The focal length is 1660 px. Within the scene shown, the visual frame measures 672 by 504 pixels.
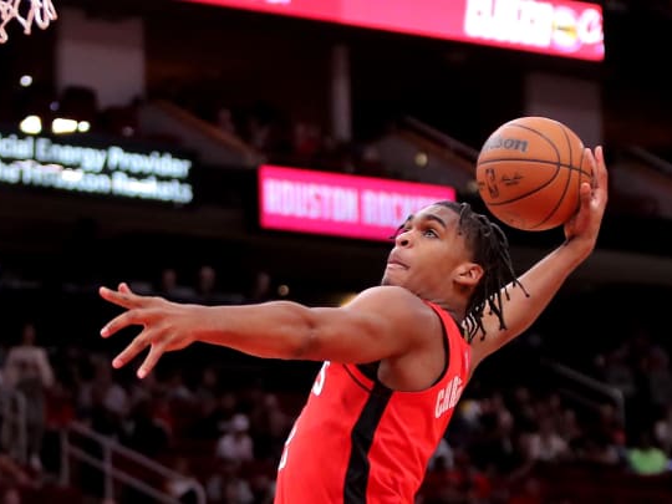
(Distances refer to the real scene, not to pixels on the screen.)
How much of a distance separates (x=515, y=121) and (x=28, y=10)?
2.21 m

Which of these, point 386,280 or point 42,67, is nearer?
point 386,280

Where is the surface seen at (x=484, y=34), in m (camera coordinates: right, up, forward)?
(1.68, 2.47, 18.91)

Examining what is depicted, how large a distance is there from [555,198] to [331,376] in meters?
1.10

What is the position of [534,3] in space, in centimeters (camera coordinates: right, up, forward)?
(227, 284, 1908)

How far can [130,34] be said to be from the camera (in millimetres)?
21156

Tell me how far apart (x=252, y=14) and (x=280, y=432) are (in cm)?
483

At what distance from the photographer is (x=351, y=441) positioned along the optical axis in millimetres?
4413

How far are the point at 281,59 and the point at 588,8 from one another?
22.1ft

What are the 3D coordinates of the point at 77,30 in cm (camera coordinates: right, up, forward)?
(-321, 276, 2064)

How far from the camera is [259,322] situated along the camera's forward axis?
373 cm

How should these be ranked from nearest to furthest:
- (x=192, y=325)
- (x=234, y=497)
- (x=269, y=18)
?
(x=192, y=325) → (x=234, y=497) → (x=269, y=18)

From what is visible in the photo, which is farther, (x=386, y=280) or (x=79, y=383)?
(x=79, y=383)

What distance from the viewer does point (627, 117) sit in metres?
28.0

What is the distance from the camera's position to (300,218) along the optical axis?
60.4 feet

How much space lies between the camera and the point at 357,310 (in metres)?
4.04

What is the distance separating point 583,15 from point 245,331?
54.1ft

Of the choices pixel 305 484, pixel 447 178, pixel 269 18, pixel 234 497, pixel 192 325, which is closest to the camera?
pixel 192 325

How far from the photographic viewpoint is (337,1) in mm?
18038

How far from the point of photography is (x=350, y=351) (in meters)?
3.96

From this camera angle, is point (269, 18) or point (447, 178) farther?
point (447, 178)

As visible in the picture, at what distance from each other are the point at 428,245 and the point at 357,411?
0.51m

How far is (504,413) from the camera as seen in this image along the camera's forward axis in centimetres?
1760
